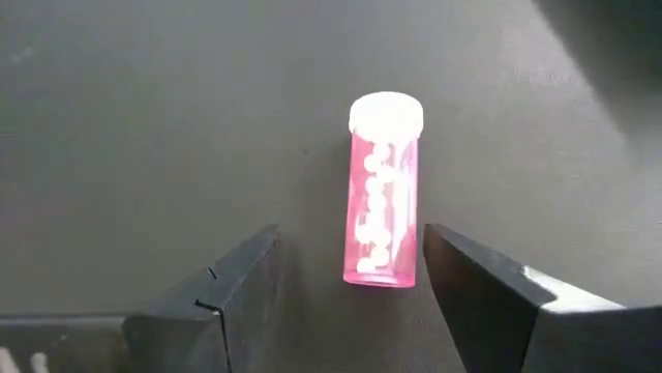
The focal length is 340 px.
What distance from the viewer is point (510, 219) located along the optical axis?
0.123 metres

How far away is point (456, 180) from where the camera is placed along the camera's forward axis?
0.425 ft

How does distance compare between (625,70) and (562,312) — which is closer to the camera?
(562,312)

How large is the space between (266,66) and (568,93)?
132 millimetres

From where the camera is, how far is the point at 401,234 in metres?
0.103

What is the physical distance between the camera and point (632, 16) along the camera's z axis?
161mm

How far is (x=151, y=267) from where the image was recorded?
0.387 ft

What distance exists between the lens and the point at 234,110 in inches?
5.61

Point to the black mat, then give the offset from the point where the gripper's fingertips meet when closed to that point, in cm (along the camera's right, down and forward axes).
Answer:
(136, 123), offset (-9.1, -4.4, 3.1)

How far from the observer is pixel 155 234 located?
0.122 m

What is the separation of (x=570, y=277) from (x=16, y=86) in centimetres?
23.7

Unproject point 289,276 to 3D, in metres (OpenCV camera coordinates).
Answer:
(-0.014, 0.032, 0.117)

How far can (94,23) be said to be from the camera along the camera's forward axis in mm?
163

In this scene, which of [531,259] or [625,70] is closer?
[531,259]

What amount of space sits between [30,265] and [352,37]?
0.514 ft

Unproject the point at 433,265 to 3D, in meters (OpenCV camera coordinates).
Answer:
(0.031, 0.024, 0.098)

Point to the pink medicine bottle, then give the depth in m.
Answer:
(382, 197), 0.104 m

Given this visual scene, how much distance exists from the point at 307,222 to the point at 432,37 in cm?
10.5
